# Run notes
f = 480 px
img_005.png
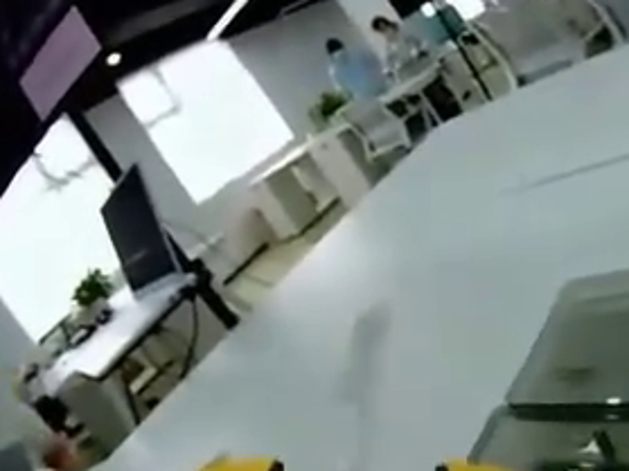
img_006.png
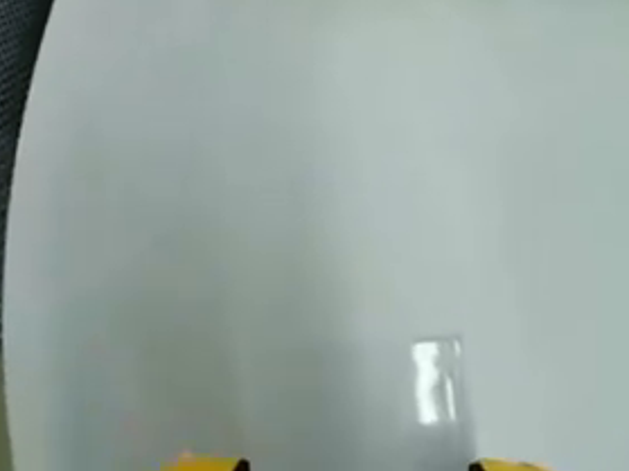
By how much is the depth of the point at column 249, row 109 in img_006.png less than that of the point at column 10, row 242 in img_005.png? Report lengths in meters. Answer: 3.84
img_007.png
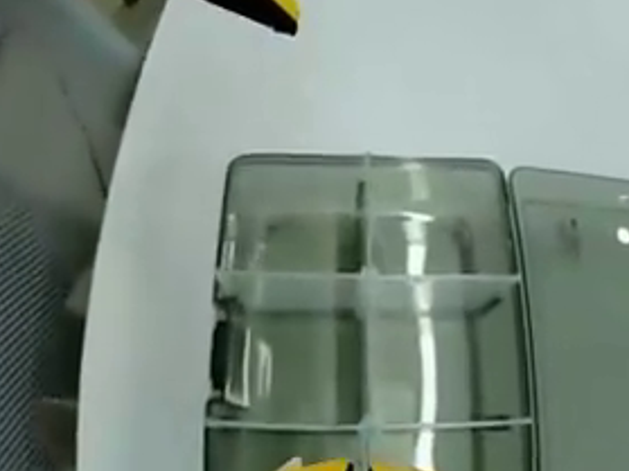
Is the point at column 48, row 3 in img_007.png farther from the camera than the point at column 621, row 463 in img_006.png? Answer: yes
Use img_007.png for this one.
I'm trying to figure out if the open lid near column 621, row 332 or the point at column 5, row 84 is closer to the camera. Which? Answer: open lid near column 621, row 332
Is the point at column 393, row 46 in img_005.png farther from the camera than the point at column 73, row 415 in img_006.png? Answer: yes
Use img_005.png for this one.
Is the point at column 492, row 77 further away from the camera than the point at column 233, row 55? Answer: no
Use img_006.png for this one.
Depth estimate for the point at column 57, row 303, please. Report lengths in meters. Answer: 0.13
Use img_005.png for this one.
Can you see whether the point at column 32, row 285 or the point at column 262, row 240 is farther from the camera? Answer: point at column 262, row 240
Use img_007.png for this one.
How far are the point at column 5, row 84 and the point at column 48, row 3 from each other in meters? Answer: 0.05
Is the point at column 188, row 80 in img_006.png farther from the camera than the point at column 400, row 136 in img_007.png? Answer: no
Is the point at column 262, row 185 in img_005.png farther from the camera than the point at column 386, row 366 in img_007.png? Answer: yes
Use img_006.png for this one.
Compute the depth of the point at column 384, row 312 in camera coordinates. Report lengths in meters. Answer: 0.13
